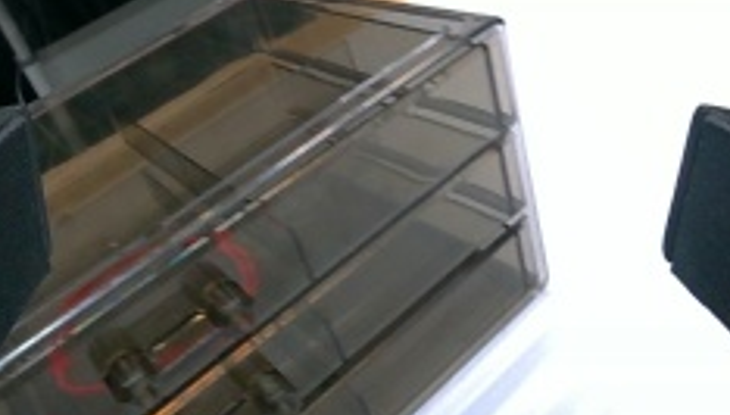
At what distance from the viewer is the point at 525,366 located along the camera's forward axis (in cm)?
22.7

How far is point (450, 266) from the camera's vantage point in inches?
8.28

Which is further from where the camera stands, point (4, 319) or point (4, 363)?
point (4, 363)

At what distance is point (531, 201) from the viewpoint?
0.735ft

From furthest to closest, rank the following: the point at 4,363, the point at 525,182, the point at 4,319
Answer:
the point at 525,182, the point at 4,363, the point at 4,319

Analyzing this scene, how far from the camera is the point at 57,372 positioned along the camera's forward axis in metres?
0.137

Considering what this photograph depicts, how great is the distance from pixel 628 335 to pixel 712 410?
0.107 feet

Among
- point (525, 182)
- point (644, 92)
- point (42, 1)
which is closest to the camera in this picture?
point (525, 182)

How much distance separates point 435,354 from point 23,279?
0.155 meters

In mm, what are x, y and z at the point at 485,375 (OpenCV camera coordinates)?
(38, 54, 228)

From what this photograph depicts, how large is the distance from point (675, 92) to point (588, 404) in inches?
6.79

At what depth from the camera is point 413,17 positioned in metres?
0.199

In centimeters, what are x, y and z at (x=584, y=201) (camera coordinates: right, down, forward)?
(8.7, -0.3, 27.9)

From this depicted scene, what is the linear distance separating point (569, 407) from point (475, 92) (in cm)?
9.9

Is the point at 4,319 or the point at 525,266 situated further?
the point at 525,266

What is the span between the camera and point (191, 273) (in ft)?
0.489

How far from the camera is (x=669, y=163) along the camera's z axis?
0.283 meters

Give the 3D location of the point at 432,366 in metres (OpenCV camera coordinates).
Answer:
(0.021, 0.050, 0.222)

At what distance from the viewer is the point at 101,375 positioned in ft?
0.473

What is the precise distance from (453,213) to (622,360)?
7.2 centimetres

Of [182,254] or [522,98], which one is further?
[522,98]

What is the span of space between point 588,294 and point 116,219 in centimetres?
17.1

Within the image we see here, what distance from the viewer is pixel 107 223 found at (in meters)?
0.245
